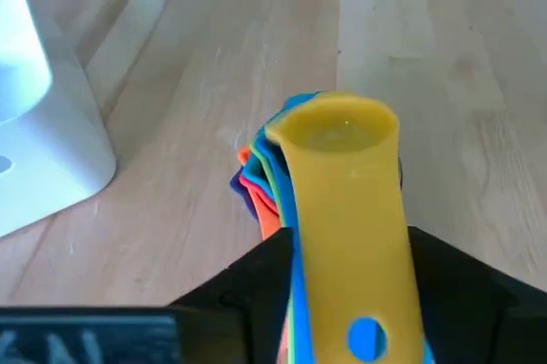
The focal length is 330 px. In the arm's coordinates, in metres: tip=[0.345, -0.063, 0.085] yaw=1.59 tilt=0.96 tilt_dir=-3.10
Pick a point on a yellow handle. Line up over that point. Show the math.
Yellow handle: at (348, 228)
Spot straight below the gripper: (346, 239)
Error right in the picture: about 0.000 m
Error up in the picture: about -0.004 m
Picture right, in the arm's axes = (cos(yaw), sin(yaw)) = (cos(1.59), sin(1.59)) = (-0.019, 1.000)
Picture up, in the arm's axes = (-sin(yaw), cos(yaw)) = (-1.000, -0.019)
Move = error right * picture right + error up * picture up = 0.000 * (-0.019, 1.000) + (-0.004) * (-1.000, -0.019) = (0.004, 0.000) m
Goal = tip + move = (0.345, -0.063) + (0.004, 0.000) = (0.349, -0.063) m
Length of the move = sqrt(0.004^2 + 0.000^2) = 0.004 m
Lined up already (within 0.02 m)? 0.004 < 0.02, so yes
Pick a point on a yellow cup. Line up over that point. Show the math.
Yellow cup: at (338, 128)
Spot straight below the gripper: (346, 239)
Error right in the picture: about -0.001 m
Error up in the picture: about 0.035 m
Picture right, in the arm's axes = (cos(yaw), sin(yaw)) = (cos(1.59), sin(1.59)) = (-0.019, 1.000)
Picture up, in the arm's axes = (-sin(yaw), cos(yaw)) = (-1.000, -0.019)
Move = error right * picture right + error up * picture up = -0.001 * (-0.019, 1.000) + 0.035 * (-1.000, -0.019) = (-0.035, -0.002) m
Goal = tip + move = (0.345, -0.063) + (-0.035, -0.002) = (0.310, -0.065) m
Length of the move = sqrt((-0.035)^2 + (-0.002)^2) = 0.035 m
Lined up already (within 0.02 m)? 0.035 >= 0.02, so no
